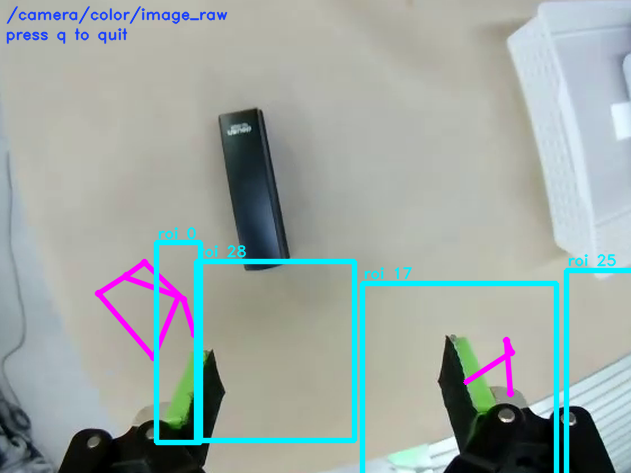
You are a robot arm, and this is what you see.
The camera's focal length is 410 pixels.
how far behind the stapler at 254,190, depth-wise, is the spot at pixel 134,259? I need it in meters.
0.051 metres

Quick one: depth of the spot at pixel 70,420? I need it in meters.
1.146 metres

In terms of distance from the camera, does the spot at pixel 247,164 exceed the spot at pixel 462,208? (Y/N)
N

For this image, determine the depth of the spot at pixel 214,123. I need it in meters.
0.304 metres

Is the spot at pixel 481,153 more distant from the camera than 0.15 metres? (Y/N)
Y

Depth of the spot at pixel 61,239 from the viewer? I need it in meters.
0.313 metres

